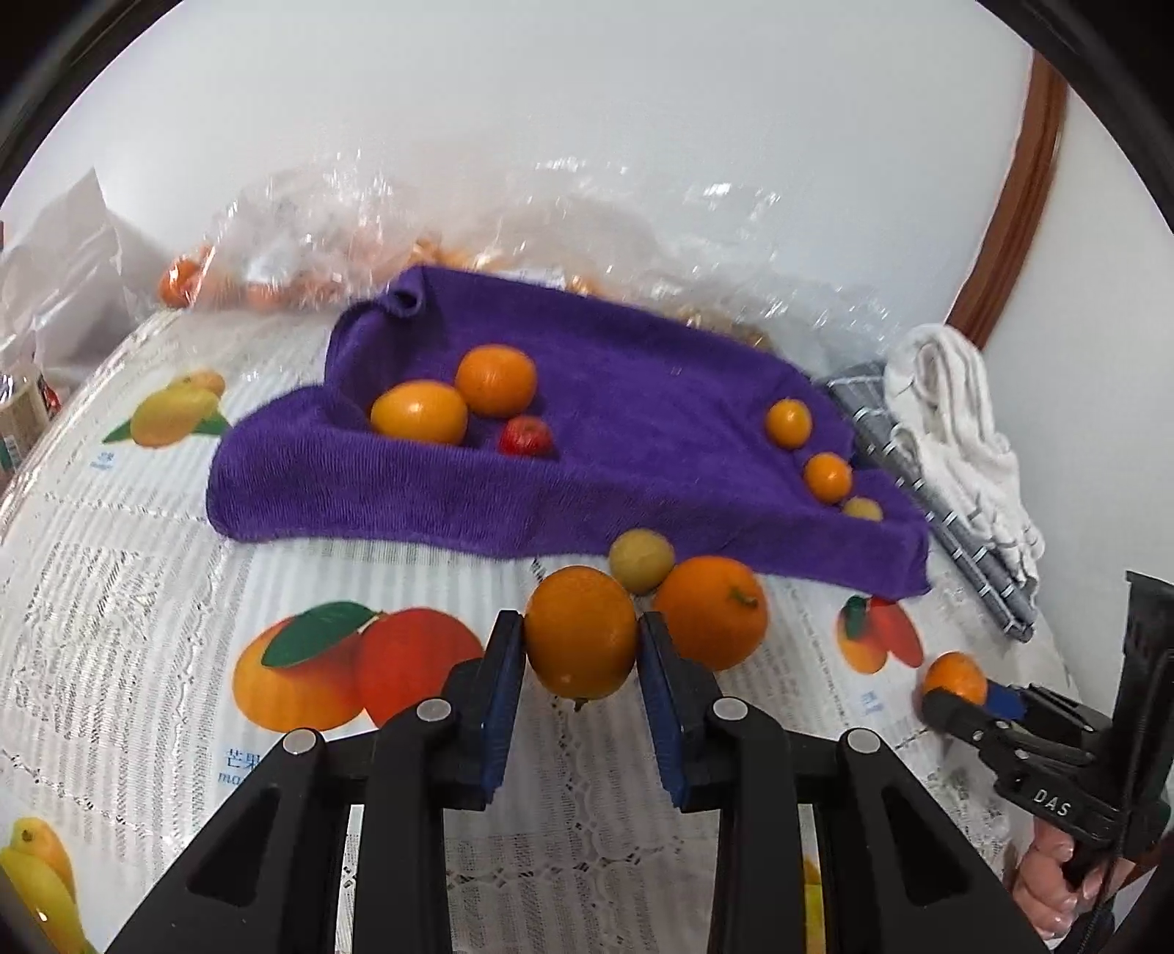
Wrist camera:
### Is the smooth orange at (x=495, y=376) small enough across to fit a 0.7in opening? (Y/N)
N

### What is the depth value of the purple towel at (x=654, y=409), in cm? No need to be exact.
Its depth is about 28cm.

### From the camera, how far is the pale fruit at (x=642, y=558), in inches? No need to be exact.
6in.

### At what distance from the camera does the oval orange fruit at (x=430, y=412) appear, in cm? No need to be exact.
It's roughly 17cm from the lens.

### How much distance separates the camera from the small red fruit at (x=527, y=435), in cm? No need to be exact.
Estimated at 19cm.

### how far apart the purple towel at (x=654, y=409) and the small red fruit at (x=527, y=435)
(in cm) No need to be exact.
It's about 11cm.

